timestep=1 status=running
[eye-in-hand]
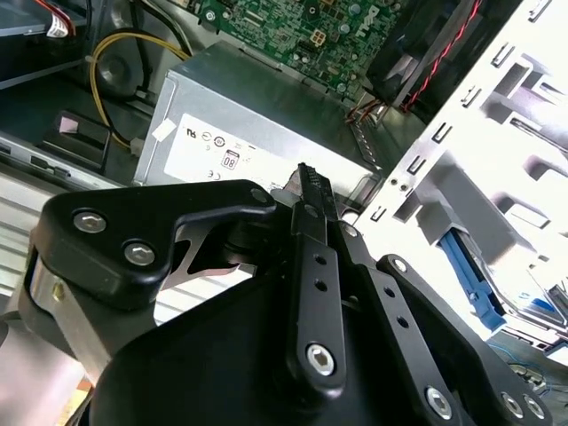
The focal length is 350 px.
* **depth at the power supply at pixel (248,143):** 211 mm.
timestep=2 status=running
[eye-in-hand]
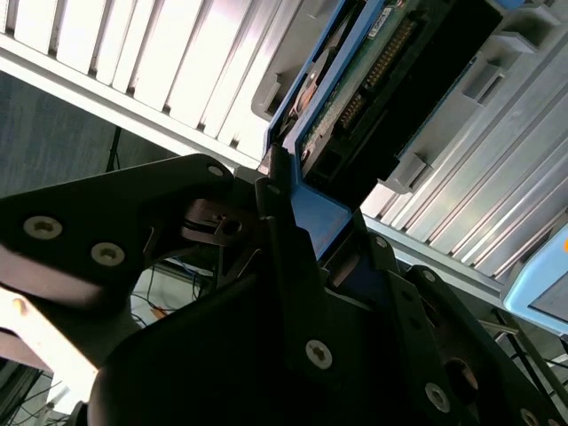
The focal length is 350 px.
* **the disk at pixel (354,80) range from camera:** 127 mm.
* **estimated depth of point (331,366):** 67 mm.
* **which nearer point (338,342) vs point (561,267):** Point (338,342).
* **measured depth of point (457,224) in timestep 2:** 442 mm.
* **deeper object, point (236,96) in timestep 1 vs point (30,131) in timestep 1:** Point (30,131) in timestep 1.
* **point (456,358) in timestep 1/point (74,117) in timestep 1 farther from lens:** Point (74,117) in timestep 1.
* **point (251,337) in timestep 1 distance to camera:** 72 mm.
